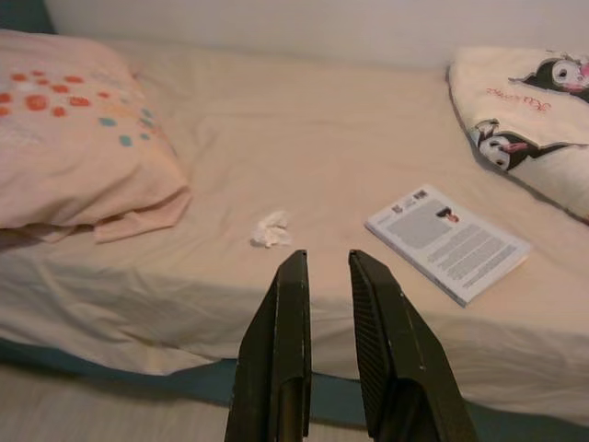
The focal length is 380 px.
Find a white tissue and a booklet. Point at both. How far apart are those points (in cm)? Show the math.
White tissue: pixel (271, 232), depth ≈ 57.6 cm
Booklet: pixel (453, 246), depth ≈ 55.4 cm
Gap across the image ≈ 27.2 cm
Depth gap = 57.6 − 55.4 = 2.2 cm
Distance = √(gap across the image² + depth gap²) = √(27.2² + 2.2²) = 27.3 cm
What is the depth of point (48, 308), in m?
0.577
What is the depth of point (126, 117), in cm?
62.7
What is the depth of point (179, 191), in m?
0.610
